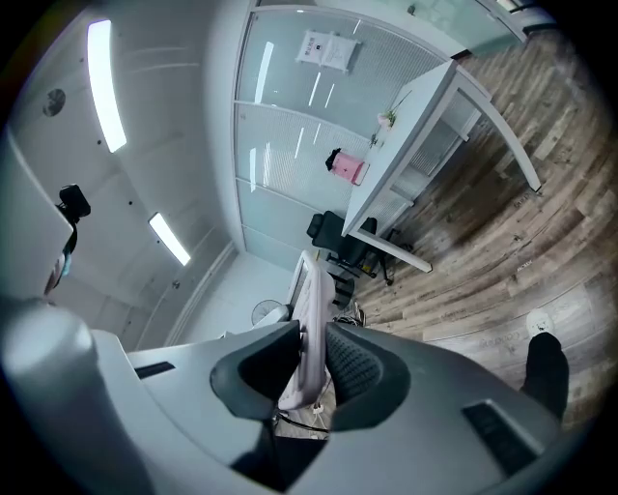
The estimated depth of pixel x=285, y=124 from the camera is one hundred thirty-two centimetres.
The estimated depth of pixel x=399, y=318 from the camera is one hundred eight centimetres.
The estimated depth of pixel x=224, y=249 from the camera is three hundred fifty-three centimetres.
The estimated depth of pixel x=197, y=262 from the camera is three hundred twenty-one centimetres.
